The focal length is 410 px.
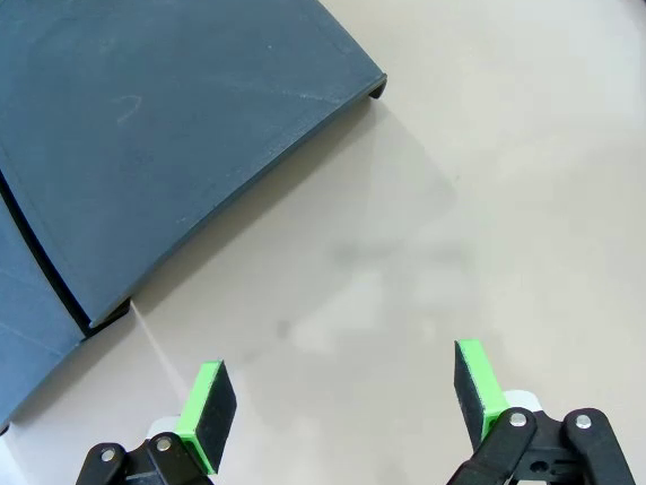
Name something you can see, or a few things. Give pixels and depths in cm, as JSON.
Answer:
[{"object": "stand", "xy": [166, 114], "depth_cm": 20.3}]

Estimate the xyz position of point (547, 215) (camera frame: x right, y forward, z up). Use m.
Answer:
(0.139, 0.228, 0.017)

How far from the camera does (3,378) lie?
0.734ft

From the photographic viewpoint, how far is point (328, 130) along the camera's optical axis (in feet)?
0.856

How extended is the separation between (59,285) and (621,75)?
40.9cm

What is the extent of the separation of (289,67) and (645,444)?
332mm

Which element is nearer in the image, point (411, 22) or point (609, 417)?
point (609, 417)

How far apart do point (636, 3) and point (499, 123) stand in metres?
0.190

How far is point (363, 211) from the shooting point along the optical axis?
9.90 inches

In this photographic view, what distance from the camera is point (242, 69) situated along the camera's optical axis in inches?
7.82

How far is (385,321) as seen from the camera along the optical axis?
0.242 metres

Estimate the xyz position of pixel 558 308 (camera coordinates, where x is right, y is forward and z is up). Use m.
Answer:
(0.144, 0.221, -0.040)

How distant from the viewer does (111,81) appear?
0.662 ft

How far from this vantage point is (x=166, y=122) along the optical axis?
0.203m

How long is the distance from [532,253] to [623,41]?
0.625ft

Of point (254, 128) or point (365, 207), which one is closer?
point (254, 128)

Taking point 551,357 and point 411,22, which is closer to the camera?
point 551,357

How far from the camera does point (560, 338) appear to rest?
8.61 inches
